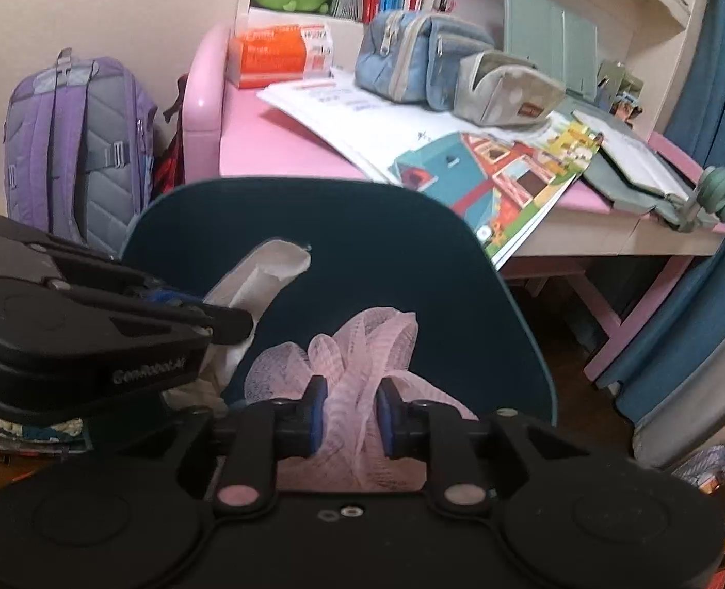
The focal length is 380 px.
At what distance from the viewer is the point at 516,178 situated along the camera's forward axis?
12.04 inches

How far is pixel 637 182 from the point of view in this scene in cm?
41.9

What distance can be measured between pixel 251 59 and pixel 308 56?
0.076 m

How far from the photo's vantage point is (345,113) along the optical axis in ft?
1.047

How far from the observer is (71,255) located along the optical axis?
123 mm

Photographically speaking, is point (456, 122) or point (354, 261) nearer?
point (354, 261)

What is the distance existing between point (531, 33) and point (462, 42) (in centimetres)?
45.5

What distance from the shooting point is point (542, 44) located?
61.9 centimetres

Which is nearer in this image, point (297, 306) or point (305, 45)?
point (297, 306)

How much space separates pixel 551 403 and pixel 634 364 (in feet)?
3.845

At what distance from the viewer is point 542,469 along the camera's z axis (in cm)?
6.1

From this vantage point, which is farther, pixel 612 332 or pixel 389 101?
pixel 612 332

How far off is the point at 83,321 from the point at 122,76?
699 mm

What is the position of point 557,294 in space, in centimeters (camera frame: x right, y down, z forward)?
(73.4, 0.0, 132.4)

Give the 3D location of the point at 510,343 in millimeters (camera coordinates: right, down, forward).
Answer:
(85, 28, 210)

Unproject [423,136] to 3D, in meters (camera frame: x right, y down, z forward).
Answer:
(0.054, -0.138, 0.313)

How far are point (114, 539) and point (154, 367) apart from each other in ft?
0.185

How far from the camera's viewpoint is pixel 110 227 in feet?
1.920

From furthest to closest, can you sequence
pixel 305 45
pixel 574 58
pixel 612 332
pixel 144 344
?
pixel 612 332 → pixel 574 58 → pixel 305 45 → pixel 144 344

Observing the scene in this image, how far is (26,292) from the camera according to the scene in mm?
74

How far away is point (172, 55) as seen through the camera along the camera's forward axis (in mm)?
587

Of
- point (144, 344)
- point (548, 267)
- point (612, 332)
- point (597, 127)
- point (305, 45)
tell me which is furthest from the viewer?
point (548, 267)

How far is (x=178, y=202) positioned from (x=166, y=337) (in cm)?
16.6
